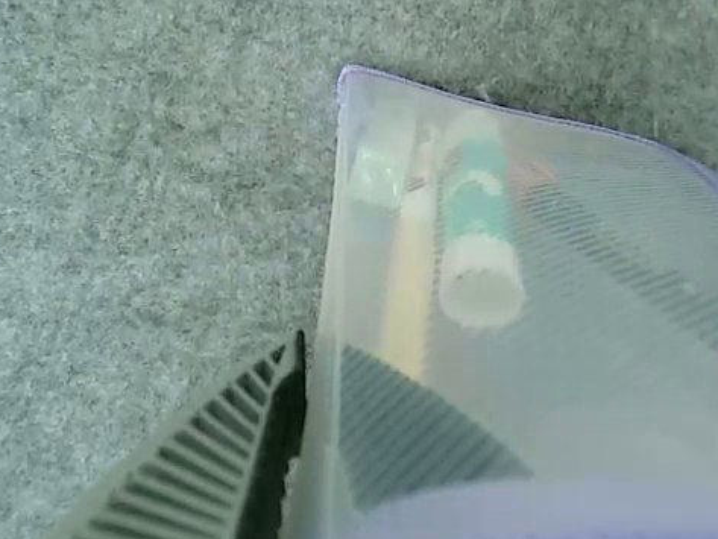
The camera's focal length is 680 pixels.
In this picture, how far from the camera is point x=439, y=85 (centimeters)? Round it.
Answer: ~24 centimeters
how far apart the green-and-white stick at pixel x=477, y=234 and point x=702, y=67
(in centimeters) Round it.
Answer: ~13 centimeters
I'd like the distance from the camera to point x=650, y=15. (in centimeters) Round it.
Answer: ~25 centimeters
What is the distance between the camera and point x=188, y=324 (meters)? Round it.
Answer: ~0.24 meters
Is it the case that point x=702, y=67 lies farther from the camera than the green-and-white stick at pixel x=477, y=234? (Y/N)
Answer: Y
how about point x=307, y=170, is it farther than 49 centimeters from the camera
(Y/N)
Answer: N
